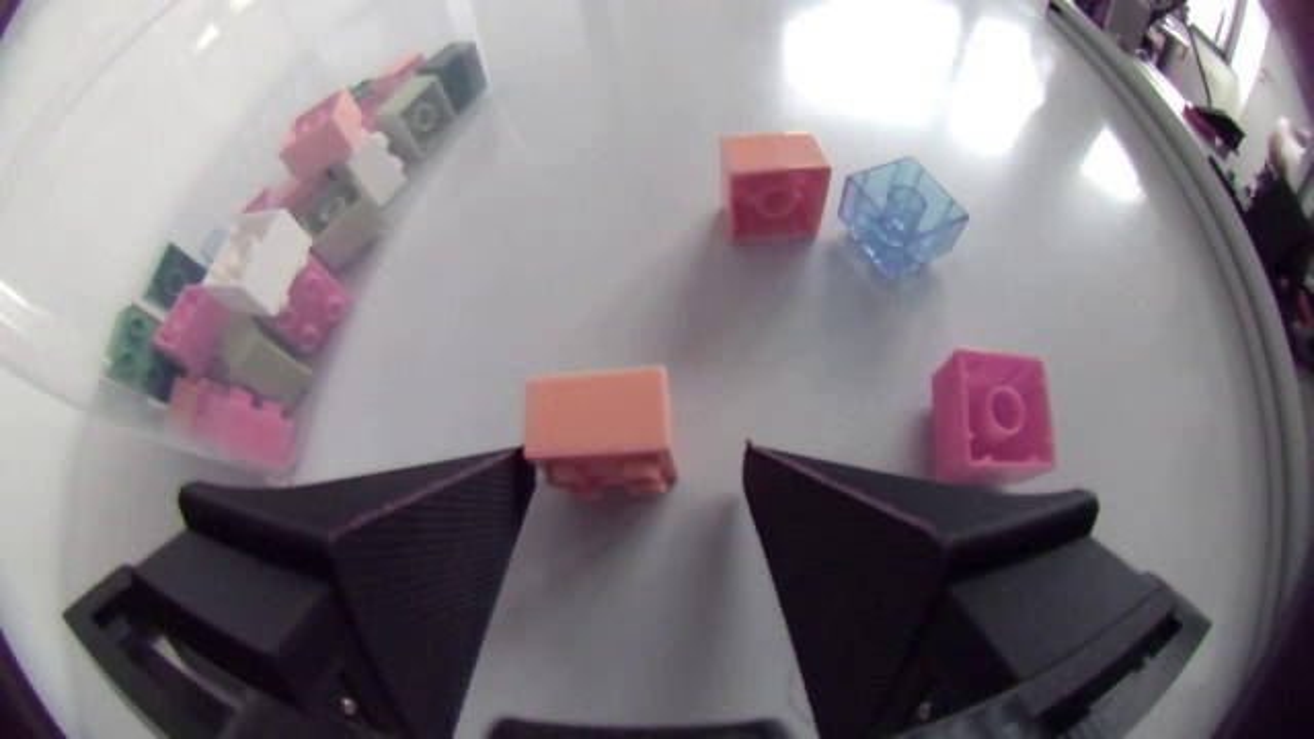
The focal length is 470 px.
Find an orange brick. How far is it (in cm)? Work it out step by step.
Position in the image: (598, 428)
Opposite edges: (525, 441), (670, 429)
Size in pixels = sqrt((670 - 525)^2 + (441 - 429)^2) = 145 px
True size ≈ 3.0 cm
Depth = focal length * true size / size in pixels = 470 * 3.0 / 145 = 9.7 cm
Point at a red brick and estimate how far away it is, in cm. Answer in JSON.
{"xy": [775, 191], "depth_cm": 13.3}
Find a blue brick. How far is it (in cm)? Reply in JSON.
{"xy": [902, 212], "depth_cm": 12.4}
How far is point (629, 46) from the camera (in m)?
0.234
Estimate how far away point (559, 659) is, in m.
0.098
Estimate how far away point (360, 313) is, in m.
0.163
